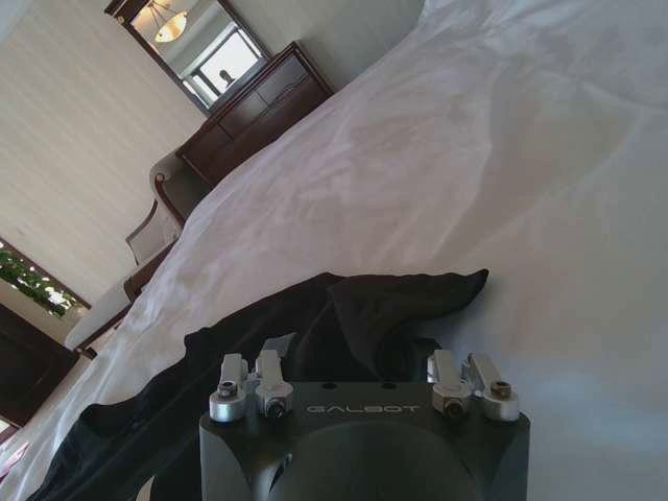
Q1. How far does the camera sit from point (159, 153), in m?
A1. Approximately 3.386 m.

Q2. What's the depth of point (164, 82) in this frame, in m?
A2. Approximately 3.130 m.

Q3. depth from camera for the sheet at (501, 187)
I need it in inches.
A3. Approximately 12.0 in.

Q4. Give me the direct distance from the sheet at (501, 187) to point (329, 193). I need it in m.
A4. Approximately 0.269 m.

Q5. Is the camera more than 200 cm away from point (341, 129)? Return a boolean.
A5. False

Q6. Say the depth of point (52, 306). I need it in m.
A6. Approximately 4.986 m.

